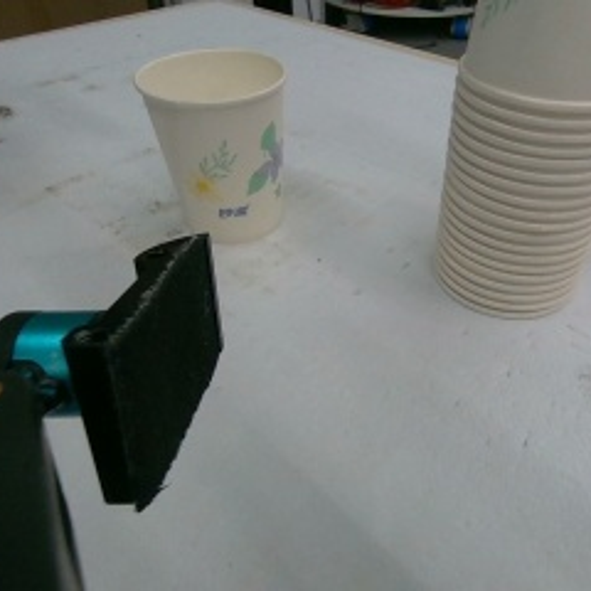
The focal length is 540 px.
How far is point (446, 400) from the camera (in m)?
0.210
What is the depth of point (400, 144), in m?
0.381
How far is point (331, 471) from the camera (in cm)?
18.6
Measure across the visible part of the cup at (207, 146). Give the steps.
Real size ≈ 5.6 cm
Opposite edges: (161, 146), (281, 146)
Size in pixels = 281 − 161 = 120 px
